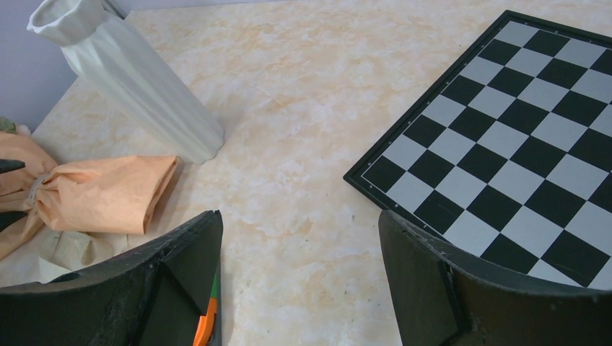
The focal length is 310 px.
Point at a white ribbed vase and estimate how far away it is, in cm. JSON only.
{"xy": [113, 59], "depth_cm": 31.4}
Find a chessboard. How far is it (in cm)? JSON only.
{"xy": [487, 166], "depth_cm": 31.9}
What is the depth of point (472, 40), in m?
0.428
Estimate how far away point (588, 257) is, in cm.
25.8
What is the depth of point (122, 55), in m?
0.317
